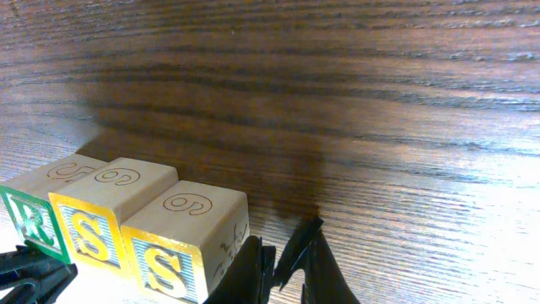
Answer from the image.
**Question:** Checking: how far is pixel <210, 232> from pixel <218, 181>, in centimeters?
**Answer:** 2.6 centimeters

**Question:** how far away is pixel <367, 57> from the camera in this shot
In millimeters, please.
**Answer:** 72 millimeters

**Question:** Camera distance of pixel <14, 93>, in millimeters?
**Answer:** 131 millimeters

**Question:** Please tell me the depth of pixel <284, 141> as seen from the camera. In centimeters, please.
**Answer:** 8.9 centimeters

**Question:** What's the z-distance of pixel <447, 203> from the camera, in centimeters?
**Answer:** 7.8 centimeters

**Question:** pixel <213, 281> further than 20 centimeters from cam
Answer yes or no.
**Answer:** no

